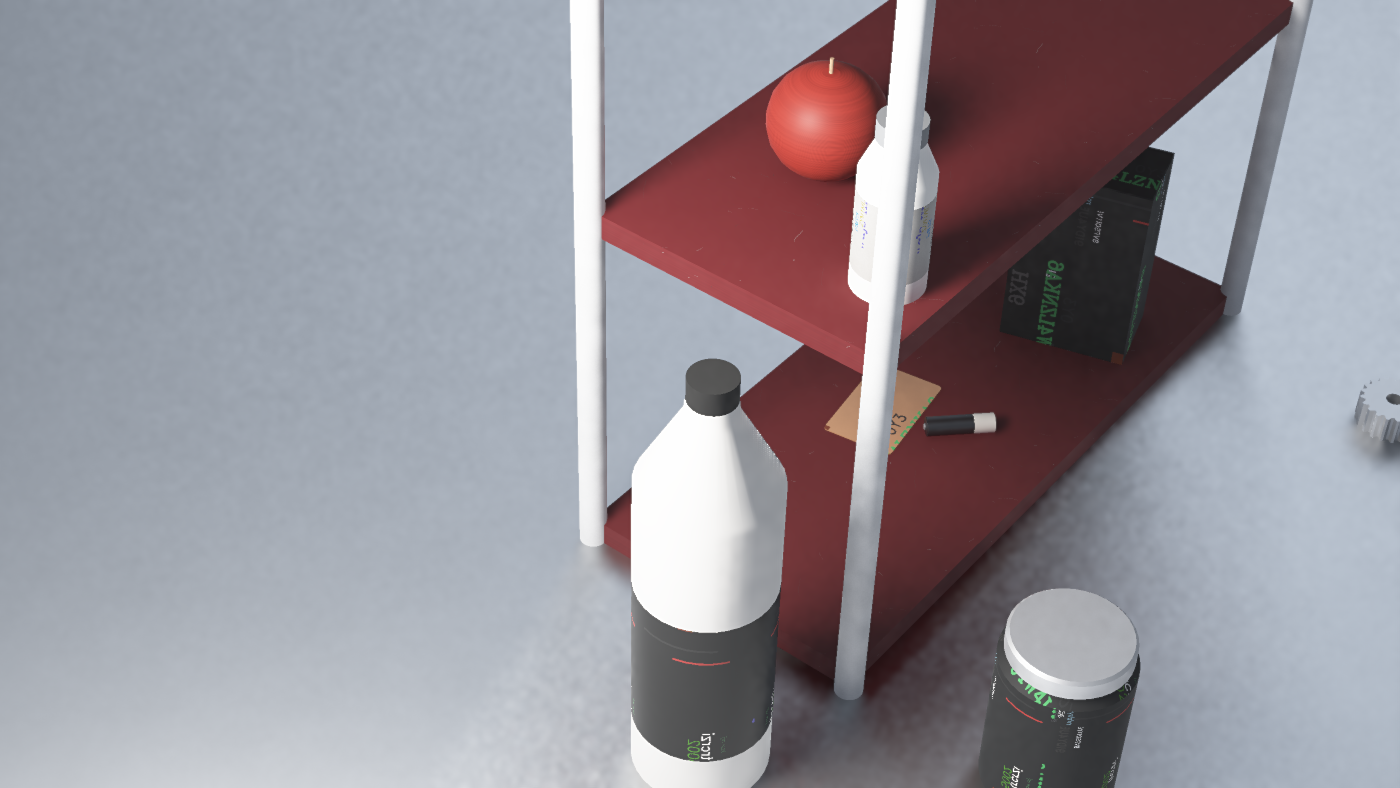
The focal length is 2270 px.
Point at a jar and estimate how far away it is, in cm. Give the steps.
Position in the image: (1060, 693)
Edge pixels: (991, 682), (1132, 704)
Span in the image = √((1132 − 991)² + (704 − 682)²) = 143 px
Actual span ≈ 8.3 cm
Depth = focal length × actual span ÷ span in the image = 2270 × 8.3 ÷ 143 = 131.8 cm
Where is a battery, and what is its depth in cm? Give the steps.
Position in the image: (959, 424)
Edge pixels: (923, 426), (995, 422)
Span in the image = √((995 − 923)² + (426 − 422)²) = 72 px
Actual span ≈ 5.2 cm
Depth = focal length × actual span ÷ span in the image = 2270 × 5.2 ÷ 72 = 163.9 cm
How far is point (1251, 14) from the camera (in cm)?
157.1
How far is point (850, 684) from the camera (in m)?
1.45
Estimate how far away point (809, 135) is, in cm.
136.7
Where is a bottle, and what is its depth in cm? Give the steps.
Position in the image: (705, 591)
Edge pixels: (632, 572), (781, 573)
Span in the image = √((781 − 632)² + (573 − 572)²) = 149 px
Actual span ≈ 8.5 cm
Depth = focal length × actual span ÷ span in the image = 2270 × 8.5 ÷ 149 = 129.5 cm
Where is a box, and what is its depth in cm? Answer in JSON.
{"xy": [1093, 267], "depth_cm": 164.8}
